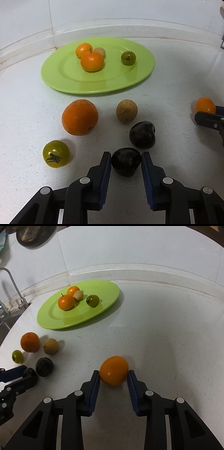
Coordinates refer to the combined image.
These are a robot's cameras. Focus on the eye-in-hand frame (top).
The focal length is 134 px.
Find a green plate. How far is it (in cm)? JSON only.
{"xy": [140, 74], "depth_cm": 20.3}
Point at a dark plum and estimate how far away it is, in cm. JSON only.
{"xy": [126, 164], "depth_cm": 11.3}
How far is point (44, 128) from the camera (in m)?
0.153
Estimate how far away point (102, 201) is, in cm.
6.8
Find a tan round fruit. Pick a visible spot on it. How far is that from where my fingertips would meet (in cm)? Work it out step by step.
Where the fingertips would meet: pixel (125, 156), depth ≈ 13.1 cm
Tan round fruit: pixel (127, 111), depth ≈ 15.0 cm
Forward = object depth − fingertip depth = 15.0 − 13.1 = 1.9 cm
Right of the fingertips ≈ 0.2 cm
Down from the fingertips ≈ -4.6 cm
Total distance = √(forward² + right² + down²) = √(1.9² + 0.2² + (-4.6)²) = 5.0 cm
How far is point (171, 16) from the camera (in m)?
0.327
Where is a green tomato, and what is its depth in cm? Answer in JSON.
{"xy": [56, 153], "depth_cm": 11.2}
